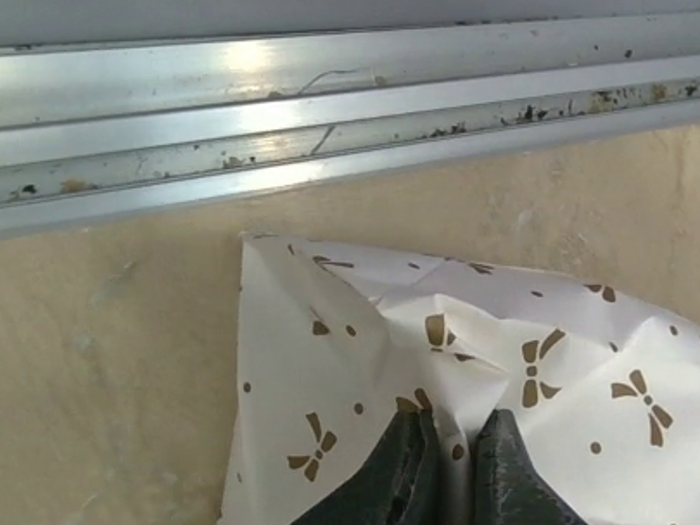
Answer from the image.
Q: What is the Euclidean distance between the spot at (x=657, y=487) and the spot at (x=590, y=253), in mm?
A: ~137 mm.
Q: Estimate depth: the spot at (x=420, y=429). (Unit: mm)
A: ~127 mm.
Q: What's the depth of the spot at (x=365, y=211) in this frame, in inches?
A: ~9.1 in.
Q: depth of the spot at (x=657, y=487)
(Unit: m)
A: ~0.142 m.
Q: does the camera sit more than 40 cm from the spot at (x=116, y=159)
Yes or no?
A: No.
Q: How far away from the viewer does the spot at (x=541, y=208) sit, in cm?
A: ~25.6 cm.
